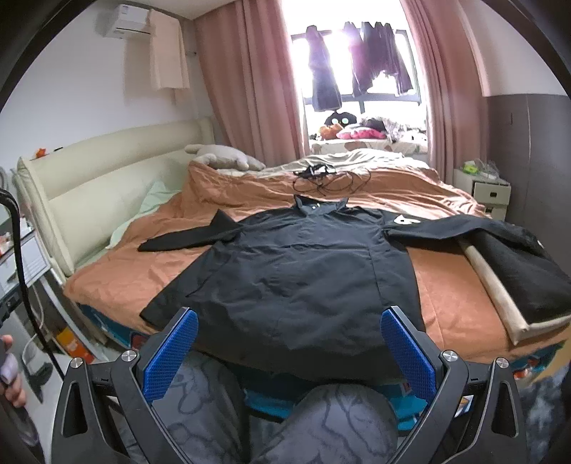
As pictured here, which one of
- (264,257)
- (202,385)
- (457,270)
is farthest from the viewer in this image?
(264,257)

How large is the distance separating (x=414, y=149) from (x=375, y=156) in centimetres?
60.6

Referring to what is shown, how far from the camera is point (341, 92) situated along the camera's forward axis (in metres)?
1.979

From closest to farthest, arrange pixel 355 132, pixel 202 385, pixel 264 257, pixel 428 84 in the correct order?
1. pixel 202 385
2. pixel 264 257
3. pixel 428 84
4. pixel 355 132

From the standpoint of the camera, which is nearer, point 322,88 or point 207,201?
point 207,201

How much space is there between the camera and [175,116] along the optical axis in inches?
62.69

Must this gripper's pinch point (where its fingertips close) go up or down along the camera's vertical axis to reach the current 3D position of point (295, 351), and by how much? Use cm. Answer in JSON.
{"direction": "down", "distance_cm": 12.6}

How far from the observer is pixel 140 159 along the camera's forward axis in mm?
1192

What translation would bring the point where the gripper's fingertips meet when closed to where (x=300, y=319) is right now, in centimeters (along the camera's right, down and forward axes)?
(1.9, 9.1, 23.4)

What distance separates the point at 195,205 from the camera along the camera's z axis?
117.2cm

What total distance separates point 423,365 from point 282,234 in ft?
2.115

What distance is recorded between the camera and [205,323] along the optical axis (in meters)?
0.376

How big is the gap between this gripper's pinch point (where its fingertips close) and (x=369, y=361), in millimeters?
228

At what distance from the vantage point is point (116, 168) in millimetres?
1004

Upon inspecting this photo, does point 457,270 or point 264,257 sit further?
point 264,257

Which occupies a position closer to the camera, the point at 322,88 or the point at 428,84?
the point at 428,84

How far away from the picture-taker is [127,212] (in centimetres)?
105.5

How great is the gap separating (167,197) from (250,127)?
39.73 inches

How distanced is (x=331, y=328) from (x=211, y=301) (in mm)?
240

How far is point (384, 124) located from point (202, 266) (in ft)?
6.281

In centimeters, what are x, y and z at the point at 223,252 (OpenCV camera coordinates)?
(-19.2, 2.0, 62.6)

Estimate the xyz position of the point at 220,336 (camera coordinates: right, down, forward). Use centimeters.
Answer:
(-12.2, 16.1, 35.3)

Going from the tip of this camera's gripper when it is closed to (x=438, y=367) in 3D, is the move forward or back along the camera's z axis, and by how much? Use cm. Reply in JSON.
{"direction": "back", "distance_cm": 7.1}

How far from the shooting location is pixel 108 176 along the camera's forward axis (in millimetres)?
945

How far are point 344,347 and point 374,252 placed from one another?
0.281 m

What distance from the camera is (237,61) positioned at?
143.3cm

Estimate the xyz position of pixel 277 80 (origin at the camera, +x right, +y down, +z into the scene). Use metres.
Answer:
(-0.099, -1.391, 1.480)
